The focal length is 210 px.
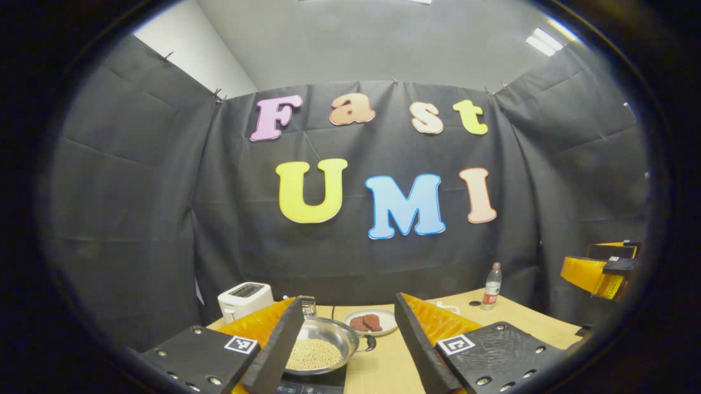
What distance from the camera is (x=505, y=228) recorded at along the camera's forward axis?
2.698ft

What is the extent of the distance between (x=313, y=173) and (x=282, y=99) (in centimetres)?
66.4

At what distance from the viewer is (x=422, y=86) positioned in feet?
3.73

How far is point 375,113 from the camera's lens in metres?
1.07

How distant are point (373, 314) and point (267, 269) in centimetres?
56.0

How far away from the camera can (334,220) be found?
0.94m

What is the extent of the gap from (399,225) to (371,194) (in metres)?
0.21

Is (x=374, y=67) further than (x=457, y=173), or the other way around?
(x=374, y=67)

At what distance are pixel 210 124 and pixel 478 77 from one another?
9.710 ft

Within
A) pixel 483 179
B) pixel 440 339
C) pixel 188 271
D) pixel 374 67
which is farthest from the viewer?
pixel 374 67

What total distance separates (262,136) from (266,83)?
6.637 ft

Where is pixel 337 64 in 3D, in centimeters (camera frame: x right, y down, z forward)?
(-16.6, -190.8, 203.1)

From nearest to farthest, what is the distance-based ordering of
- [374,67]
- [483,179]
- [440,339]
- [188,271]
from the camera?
1. [440,339]
2. [188,271]
3. [483,179]
4. [374,67]

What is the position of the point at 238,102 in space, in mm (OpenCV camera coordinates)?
(-797, -769, 1135)

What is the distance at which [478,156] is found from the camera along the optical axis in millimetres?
991

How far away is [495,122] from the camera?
101.0 centimetres

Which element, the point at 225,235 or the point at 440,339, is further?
the point at 225,235

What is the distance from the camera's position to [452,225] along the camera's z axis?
36.08 inches

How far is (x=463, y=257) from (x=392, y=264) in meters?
0.37

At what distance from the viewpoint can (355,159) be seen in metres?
1.00

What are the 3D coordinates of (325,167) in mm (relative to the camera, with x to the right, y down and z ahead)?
(-122, -165, 982)

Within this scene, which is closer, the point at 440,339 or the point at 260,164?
the point at 440,339

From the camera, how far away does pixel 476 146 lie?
100.8cm
